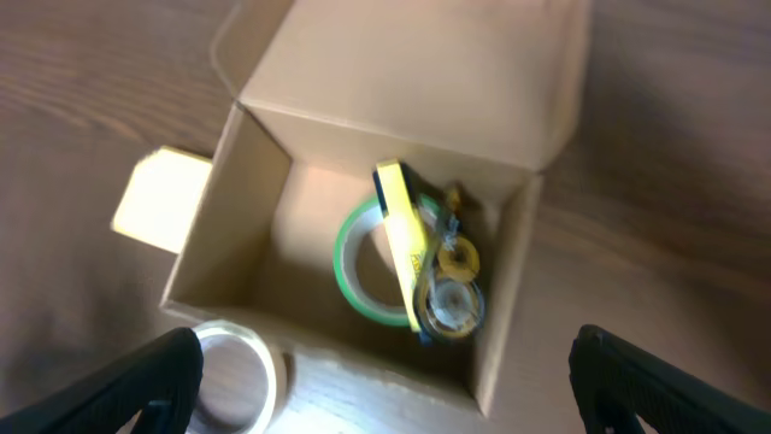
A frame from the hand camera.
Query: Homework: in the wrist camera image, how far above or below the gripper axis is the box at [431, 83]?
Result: Up by 4.5 centimetres.
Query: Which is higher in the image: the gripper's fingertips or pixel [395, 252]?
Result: Pixel [395, 252].
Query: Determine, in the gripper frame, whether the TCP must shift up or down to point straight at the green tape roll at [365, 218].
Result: Down.
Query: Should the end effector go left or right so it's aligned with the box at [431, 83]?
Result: Right.
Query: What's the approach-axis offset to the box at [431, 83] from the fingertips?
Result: 18.1 centimetres.
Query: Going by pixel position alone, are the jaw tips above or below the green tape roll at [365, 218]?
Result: Below.
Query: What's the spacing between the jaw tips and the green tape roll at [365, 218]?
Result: 19.7 centimetres.
